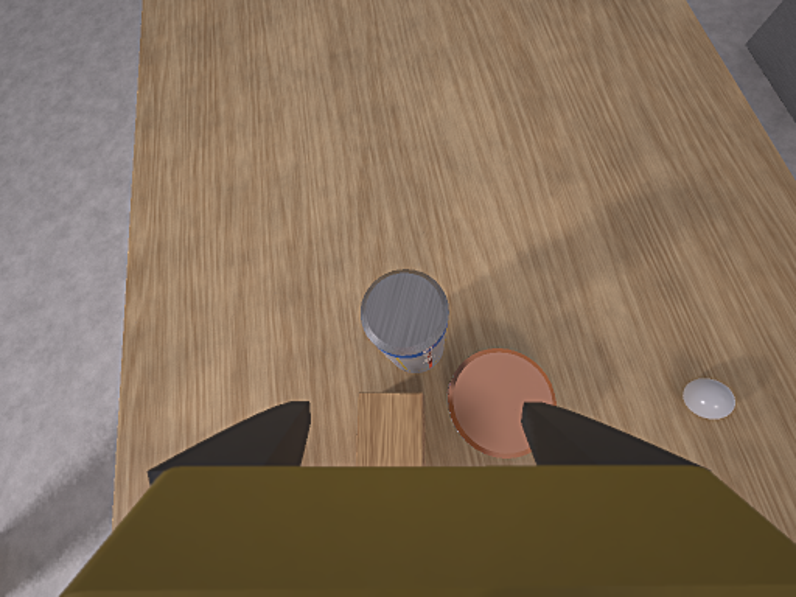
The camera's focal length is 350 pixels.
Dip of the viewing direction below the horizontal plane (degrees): 73
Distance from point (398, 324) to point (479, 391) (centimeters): 12
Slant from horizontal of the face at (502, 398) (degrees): 0
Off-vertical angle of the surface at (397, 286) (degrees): 90
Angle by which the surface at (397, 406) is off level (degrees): 0
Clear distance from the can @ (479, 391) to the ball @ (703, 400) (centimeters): 11
